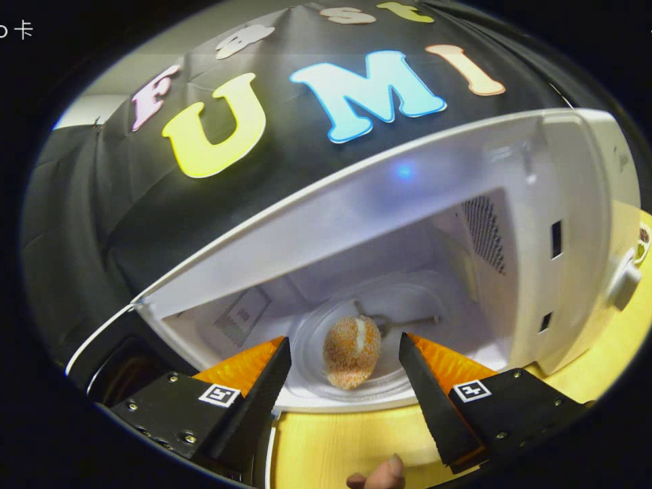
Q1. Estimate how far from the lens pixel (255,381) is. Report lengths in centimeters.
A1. 8.4 cm

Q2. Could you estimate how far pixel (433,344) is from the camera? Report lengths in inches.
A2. 4.4 in

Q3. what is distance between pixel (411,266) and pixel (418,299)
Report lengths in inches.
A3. 3.3 in

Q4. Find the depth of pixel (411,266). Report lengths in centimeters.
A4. 34.0 cm

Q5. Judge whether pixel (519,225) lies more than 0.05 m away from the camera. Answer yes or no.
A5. yes

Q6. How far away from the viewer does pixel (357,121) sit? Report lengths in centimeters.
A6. 44.3 cm

